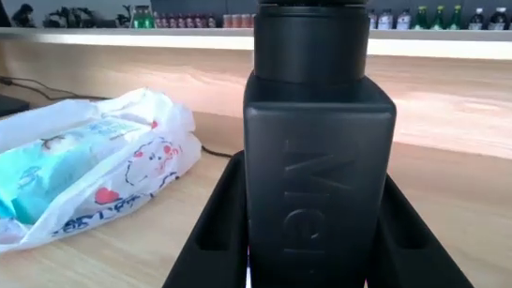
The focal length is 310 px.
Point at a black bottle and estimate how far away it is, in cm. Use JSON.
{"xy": [319, 112], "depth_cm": 6.7}
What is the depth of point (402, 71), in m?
0.46
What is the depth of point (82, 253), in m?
0.30
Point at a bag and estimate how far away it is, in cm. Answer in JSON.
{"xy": [152, 159], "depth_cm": 35.5}
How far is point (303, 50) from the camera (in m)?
0.07
